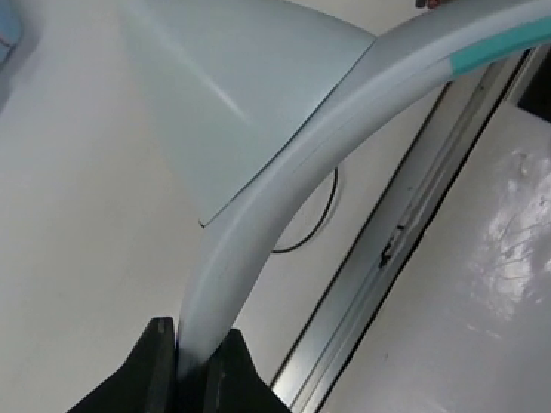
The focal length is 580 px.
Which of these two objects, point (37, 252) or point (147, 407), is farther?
point (37, 252)

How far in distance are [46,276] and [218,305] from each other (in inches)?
15.92

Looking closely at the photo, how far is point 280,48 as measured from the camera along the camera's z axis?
0.106 m

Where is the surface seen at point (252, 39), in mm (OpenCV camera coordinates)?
(-4, -29, 106)

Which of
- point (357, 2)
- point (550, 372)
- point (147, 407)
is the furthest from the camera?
point (357, 2)

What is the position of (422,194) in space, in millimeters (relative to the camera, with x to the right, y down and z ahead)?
(115, -8, 475)

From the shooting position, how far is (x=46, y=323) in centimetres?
46.2

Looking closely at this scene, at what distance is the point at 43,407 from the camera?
1.468 ft

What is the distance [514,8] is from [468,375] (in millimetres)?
386

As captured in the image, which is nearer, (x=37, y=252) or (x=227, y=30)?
(x=227, y=30)

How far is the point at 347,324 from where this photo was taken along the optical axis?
0.454m

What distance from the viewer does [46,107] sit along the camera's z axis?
0.502 metres

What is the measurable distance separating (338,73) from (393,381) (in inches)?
14.80

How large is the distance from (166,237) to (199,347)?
1.204 ft

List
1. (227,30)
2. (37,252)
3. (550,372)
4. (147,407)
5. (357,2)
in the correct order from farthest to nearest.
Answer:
(357,2)
(37,252)
(550,372)
(227,30)
(147,407)

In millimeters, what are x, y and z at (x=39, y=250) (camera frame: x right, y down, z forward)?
(-200, 37, 476)

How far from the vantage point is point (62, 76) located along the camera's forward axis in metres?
0.508

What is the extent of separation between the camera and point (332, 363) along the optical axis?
1.467ft

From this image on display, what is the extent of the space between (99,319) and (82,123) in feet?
0.554

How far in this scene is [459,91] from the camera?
1.611ft

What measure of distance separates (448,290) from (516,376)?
80 mm

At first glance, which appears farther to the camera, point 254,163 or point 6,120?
point 6,120

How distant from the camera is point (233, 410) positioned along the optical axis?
0.083 m
